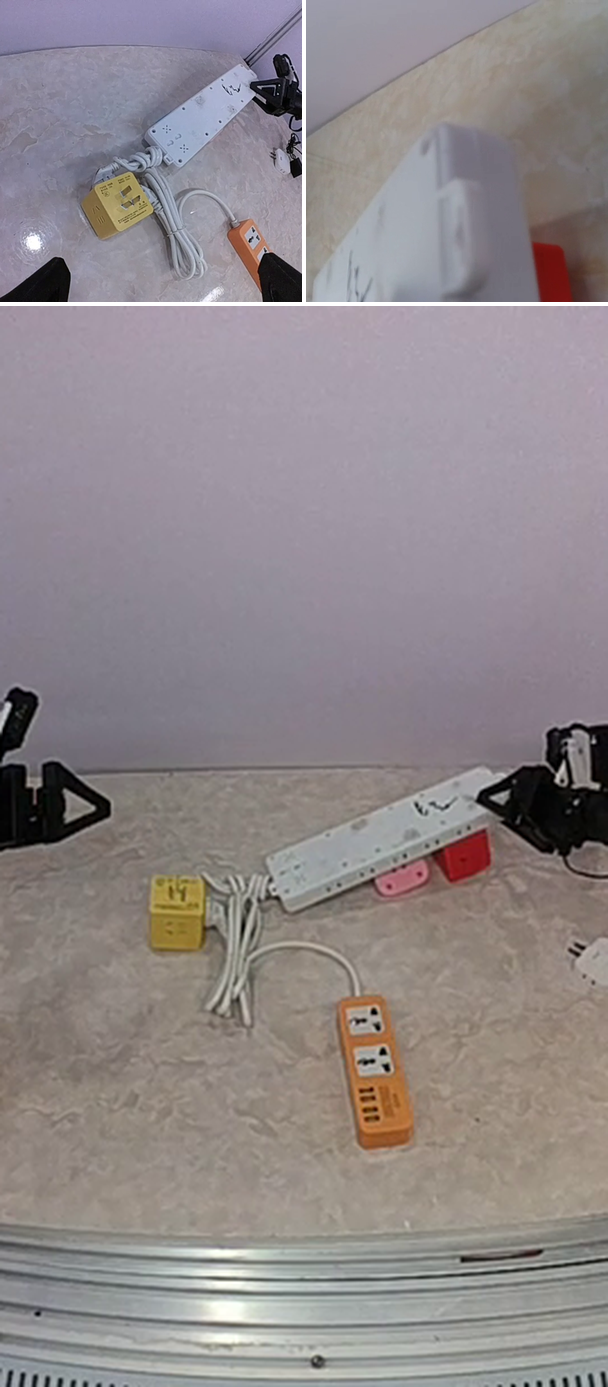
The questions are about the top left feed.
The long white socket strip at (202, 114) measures 7.9 centimeters across.
